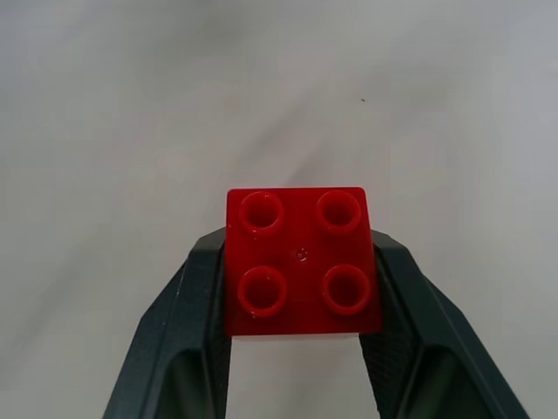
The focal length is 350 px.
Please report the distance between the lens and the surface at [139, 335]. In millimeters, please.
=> 61 mm, roughly.
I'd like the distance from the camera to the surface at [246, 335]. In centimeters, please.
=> It's about 6.9 cm away.
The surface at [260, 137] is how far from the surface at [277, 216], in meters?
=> Approximately 0.104 m.
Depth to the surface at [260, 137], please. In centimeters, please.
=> Approximately 17.2 cm.
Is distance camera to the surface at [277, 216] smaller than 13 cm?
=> Yes.
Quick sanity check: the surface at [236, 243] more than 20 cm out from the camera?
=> No.
